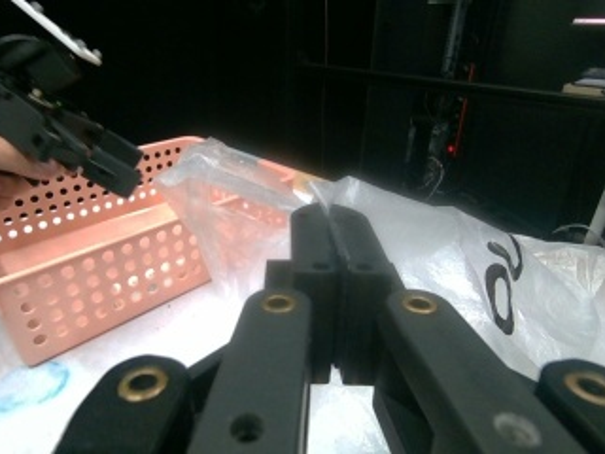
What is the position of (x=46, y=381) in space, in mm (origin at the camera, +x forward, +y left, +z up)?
(284, 181, -109)

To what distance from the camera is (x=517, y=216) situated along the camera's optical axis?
1.73 m

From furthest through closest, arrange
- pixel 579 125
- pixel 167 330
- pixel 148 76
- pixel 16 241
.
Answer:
1. pixel 579 125
2. pixel 148 76
3. pixel 16 241
4. pixel 167 330

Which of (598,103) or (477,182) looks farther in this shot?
(477,182)

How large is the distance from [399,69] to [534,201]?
2.484 ft

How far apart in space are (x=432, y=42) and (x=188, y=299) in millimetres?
1795

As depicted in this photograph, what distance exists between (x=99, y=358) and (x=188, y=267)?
0.10 metres

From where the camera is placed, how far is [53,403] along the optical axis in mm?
267

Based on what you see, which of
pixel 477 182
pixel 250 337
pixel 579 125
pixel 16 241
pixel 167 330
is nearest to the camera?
pixel 250 337

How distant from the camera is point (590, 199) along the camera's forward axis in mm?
1466

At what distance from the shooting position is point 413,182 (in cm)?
193.8

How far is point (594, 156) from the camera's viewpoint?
1.43 meters

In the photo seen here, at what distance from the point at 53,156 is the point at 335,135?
129.9 cm

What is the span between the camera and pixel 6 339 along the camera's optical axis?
31.9 cm

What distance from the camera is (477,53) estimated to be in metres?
1.81

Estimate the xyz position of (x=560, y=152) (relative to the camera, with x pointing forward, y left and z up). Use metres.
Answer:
(1.527, -0.948, 0.275)

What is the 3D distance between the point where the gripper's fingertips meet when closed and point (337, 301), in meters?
0.03

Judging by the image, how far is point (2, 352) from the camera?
30.7 cm

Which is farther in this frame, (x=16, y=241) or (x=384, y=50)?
(x=384, y=50)

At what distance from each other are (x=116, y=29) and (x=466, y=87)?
932 millimetres

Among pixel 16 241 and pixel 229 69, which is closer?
pixel 16 241

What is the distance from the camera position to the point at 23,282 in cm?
26.3

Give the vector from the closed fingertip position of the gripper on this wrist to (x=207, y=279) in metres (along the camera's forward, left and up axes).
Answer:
(0.272, 0.096, -0.042)

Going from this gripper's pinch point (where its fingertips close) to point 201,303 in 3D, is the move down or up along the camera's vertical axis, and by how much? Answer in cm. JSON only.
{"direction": "down", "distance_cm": 6.2}

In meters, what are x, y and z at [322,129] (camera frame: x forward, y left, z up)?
(1.537, -0.072, 0.363)

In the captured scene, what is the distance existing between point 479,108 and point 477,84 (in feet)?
2.72

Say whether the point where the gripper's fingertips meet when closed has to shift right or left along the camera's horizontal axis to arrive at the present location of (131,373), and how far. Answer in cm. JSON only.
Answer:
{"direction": "left", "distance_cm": 3.0}
